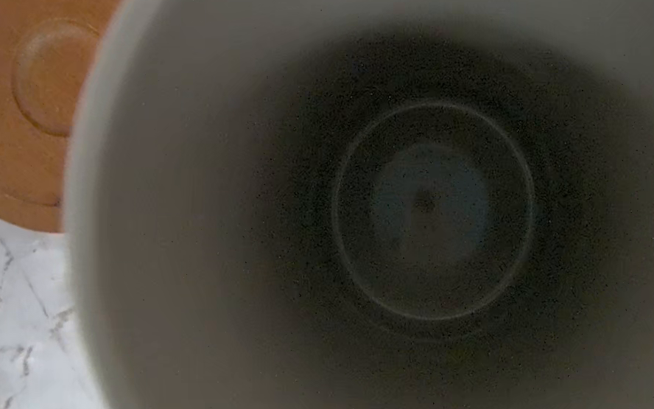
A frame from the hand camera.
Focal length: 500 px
camera to pixel column 46, row 407 distance pls
No need to be exact. Say it as you would aloud.
Twenty-two centimetres
camera to pixel column 64, row 18 distance pls
No need to be exact. Say it as you would aloud.
Twenty-one centimetres
camera to pixel column 6, row 129 distance pls
No need to be exact. Say it as you would aloud.
Twenty-one centimetres
camera to pixel column 64, row 81 distance pls
No need to be exact. Say it as you would aloud.
Twenty-one centimetres
